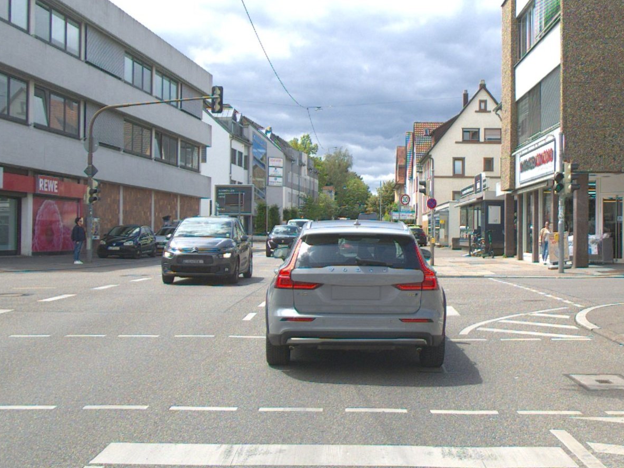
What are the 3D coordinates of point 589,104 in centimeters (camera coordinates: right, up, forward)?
(860, 383, 2583)

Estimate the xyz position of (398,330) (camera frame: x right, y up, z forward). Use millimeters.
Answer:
(790, -843, 7767)

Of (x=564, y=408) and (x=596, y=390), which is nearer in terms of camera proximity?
(x=564, y=408)

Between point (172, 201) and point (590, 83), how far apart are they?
3515 centimetres

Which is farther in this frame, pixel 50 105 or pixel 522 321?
pixel 50 105

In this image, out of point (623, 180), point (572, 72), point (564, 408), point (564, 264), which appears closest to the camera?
point (564, 408)

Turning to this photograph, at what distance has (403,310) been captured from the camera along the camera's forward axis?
7.87m

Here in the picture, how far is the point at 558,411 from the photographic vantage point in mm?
6786

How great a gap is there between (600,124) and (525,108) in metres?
8.28

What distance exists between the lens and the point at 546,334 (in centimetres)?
1131

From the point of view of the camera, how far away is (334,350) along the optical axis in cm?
803

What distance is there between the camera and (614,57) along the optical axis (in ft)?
84.4

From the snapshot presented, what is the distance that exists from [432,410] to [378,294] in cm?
132

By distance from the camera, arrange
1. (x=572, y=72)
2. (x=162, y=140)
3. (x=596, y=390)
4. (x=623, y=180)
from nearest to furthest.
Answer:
(x=596, y=390)
(x=572, y=72)
(x=623, y=180)
(x=162, y=140)

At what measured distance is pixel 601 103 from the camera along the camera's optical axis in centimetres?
2577

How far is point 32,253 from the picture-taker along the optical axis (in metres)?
37.0

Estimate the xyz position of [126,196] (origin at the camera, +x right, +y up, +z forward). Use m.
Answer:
(-10.25, 1.98, 47.76)

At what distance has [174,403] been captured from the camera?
712 centimetres

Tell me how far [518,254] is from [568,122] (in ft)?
37.0

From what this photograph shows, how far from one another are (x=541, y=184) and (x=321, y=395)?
25152mm

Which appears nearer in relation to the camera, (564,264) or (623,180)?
(564,264)

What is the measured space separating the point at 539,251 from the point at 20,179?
827 inches

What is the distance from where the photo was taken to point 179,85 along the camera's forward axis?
57514 mm
